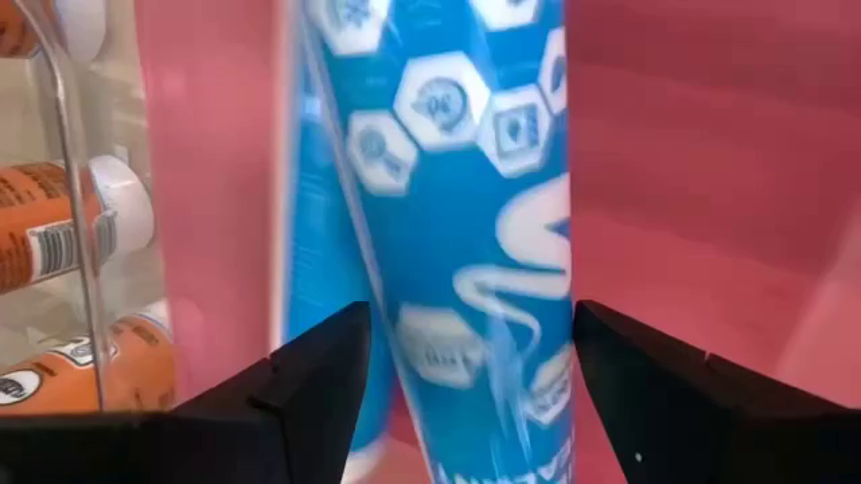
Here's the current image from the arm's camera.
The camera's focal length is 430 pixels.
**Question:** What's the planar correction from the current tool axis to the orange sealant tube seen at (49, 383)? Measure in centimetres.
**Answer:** 15.2 centimetres to the left / 4.8 centimetres down.

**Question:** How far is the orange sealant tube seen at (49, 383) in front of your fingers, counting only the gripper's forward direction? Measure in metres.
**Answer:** 0.032 metres.

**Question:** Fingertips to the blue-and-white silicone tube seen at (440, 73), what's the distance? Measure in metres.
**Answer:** 0.060 metres.

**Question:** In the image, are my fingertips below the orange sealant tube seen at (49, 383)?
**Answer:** No.

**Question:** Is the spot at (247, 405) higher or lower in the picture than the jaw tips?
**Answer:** Lower.

